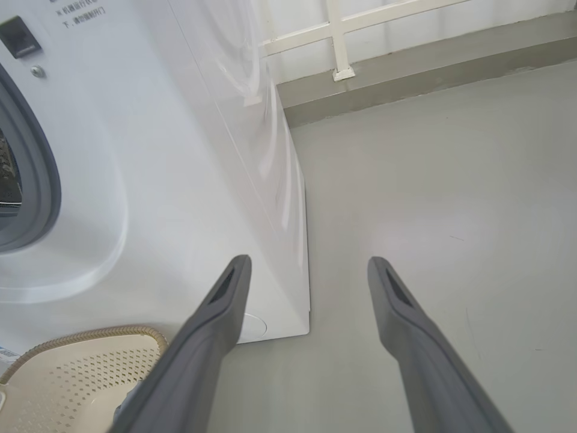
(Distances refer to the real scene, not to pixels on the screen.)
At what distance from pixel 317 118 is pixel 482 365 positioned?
2.682 ft

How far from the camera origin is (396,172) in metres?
0.691

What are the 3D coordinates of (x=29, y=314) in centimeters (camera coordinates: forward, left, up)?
(41.1, 35.9, -13.6)

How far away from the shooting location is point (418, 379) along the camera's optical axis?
2.57 inches

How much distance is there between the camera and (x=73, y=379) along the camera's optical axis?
0.475m

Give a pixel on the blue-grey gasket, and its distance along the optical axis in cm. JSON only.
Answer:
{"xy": [45, 175], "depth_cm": 27.0}

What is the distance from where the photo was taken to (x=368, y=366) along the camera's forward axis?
412 mm

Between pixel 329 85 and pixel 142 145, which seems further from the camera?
pixel 329 85

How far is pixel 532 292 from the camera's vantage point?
1.344ft

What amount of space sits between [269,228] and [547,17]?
1.258 metres

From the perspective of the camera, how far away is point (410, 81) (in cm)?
89.5

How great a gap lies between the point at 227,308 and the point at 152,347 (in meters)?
0.422

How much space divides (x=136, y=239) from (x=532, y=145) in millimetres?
776

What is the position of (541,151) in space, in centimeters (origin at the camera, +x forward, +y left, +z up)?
(59.5, -53.5, 13.7)

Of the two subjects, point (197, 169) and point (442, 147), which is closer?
point (197, 169)

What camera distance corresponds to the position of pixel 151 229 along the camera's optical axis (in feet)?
0.967

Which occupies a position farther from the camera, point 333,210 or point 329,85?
point 329,85

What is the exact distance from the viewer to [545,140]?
617 mm
